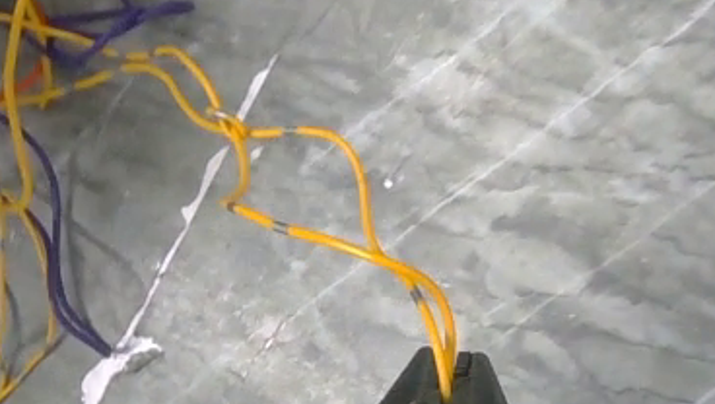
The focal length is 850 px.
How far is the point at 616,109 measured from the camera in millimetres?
199

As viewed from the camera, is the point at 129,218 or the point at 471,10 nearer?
the point at 471,10

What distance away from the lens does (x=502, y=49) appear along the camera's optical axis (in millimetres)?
208

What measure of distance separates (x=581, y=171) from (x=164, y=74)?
114 millimetres

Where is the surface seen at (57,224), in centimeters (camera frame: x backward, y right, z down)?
(-24.7, -8.2, 0.7)

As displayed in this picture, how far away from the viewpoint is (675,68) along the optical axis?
0.195 m

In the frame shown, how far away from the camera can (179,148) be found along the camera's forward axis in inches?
9.26

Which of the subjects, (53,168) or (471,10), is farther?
(53,168)

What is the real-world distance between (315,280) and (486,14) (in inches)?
3.16

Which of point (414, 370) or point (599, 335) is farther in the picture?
point (599, 335)

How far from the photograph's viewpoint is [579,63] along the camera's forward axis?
202 mm

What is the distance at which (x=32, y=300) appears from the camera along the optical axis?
0.818 ft

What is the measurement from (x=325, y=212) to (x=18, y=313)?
0.313 feet

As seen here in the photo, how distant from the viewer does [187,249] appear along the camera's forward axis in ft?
0.769

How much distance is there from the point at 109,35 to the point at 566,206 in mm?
131

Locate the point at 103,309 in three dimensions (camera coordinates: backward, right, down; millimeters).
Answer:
(-242, -69, 30)

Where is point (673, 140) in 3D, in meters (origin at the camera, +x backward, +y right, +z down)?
(-0.195, 0.075, -0.015)

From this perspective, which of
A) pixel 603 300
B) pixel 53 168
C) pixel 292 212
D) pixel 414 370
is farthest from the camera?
pixel 53 168

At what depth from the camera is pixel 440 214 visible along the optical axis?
213 millimetres

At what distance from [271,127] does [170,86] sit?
0.100ft

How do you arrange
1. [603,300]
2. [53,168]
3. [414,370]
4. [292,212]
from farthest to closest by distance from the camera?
[53,168], [292,212], [603,300], [414,370]

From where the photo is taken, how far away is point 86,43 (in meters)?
0.243
